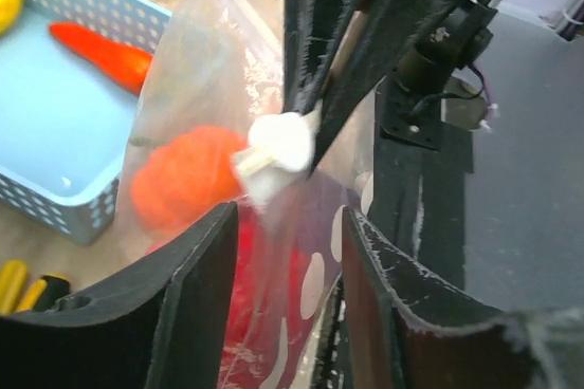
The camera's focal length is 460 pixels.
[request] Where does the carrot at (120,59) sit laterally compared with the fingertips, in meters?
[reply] Left: 0.180 meters.
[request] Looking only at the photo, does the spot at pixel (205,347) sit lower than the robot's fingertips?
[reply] Yes.
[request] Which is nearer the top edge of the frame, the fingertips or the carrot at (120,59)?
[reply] The carrot at (120,59).
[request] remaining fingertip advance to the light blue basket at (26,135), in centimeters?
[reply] About 19.0 centimeters.
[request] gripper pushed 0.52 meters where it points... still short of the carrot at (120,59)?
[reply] No.
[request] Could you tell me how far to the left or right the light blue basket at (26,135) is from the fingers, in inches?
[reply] Left: 9.7 inches.
